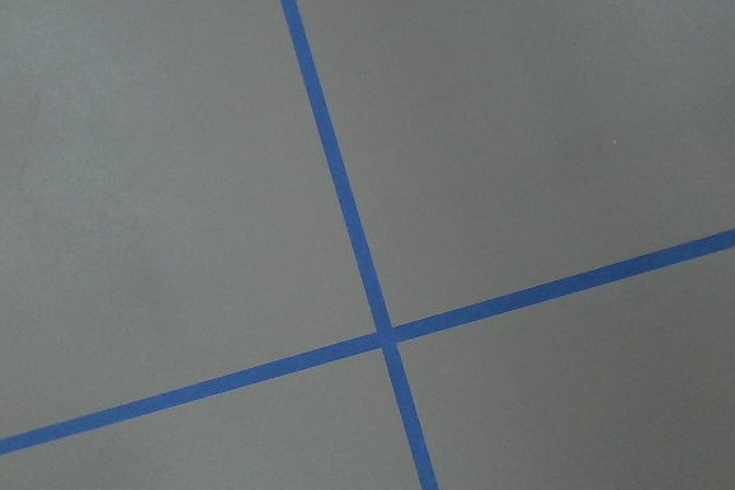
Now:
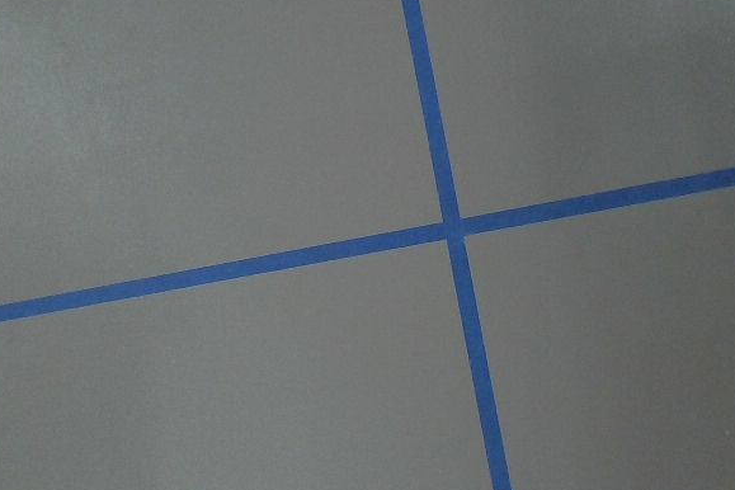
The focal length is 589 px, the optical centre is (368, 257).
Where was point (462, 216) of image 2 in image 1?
[393, 325]
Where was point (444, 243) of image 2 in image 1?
[380, 351]
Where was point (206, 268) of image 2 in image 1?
[169, 392]
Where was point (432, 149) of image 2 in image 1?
[360, 266]
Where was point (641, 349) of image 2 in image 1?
[568, 434]
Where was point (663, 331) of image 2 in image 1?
[586, 416]
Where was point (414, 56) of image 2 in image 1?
[337, 185]
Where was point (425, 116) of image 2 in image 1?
[352, 237]
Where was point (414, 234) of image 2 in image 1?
[352, 345]
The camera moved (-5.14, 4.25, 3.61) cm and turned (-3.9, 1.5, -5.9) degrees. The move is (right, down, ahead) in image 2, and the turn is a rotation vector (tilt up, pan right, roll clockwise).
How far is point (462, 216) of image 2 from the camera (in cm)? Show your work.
Match in image 1: (393, 325)
Lens distortion: small
Corrected for the turn = (393, 325) rotated by (3.9, -1.5, 5.9) degrees = (372, 286)
Disparity in x = 372 - 462 = -90 px
Pixels from centre = 372 - 368 = 4 px
Depth = (focal length * move right - pixels from centre * move ahead) / disparity = (589 * (-5.14) - 4 * 3.61) / (-90) = (-3027.46 - 14.44) / (-90) = -3041.9 / (-90) = 33.8 cm
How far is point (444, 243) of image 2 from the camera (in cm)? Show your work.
Match in image 1: (380, 351)
Lens distortion: small
Corrected for the turn = (380, 351) rotated by (3.9, -1.5, 5.9) degrees = (357, 310)
Disparity in x = 357 - 444 = -87 px
Pixels from centre = 357 - 368 = -11 px
Depth = (focal length * move right - pixels from centre * move ahead) / disparity = (589 * (-5.14) - (-11) * 3.61) / (-87) = (-3027.46 - (-39.71)) / (-87) = -2987.75 / (-87) = 34.3 cm
